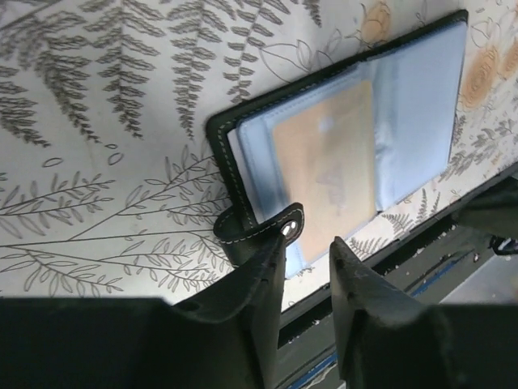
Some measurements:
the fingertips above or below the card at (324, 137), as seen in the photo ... Below.
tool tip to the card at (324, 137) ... 5 centimetres.
